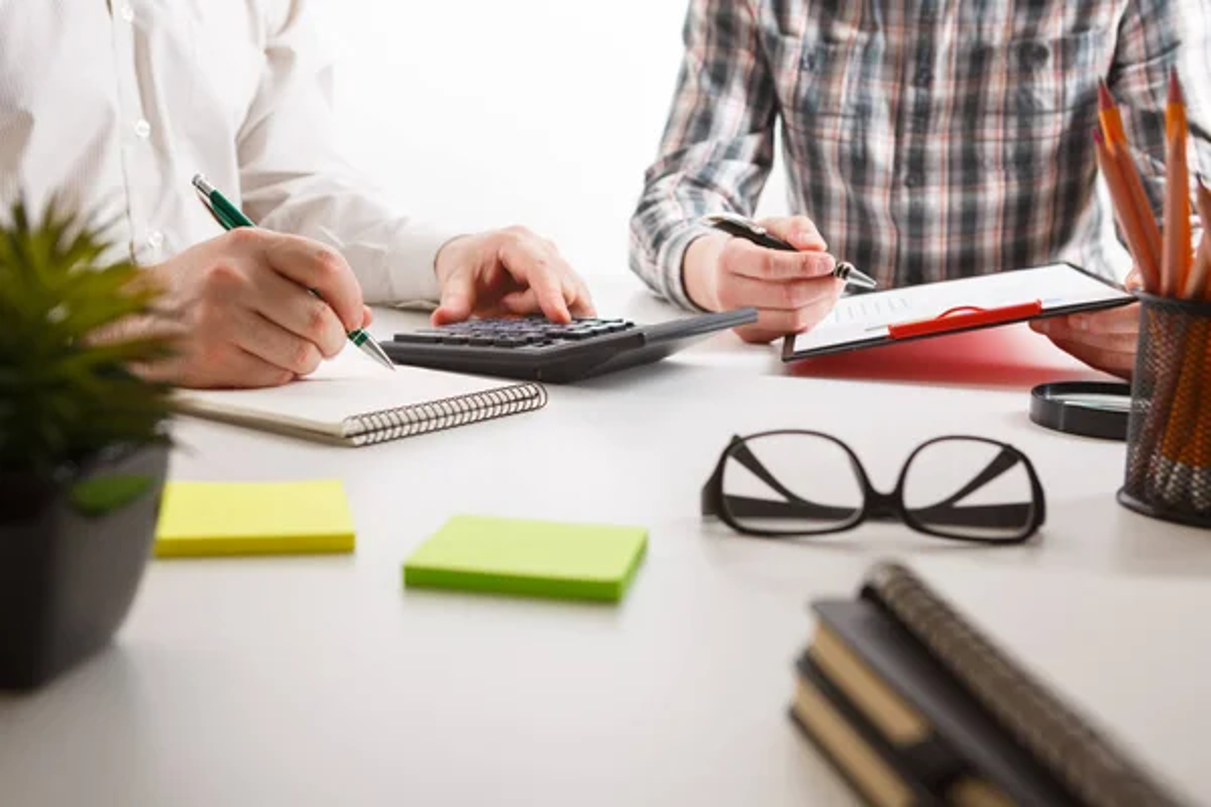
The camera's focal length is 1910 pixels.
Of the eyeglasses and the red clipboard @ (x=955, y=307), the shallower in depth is the eyeglasses.
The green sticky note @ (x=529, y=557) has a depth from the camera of 72.5 centimetres.
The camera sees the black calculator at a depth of 101.7 centimetres.
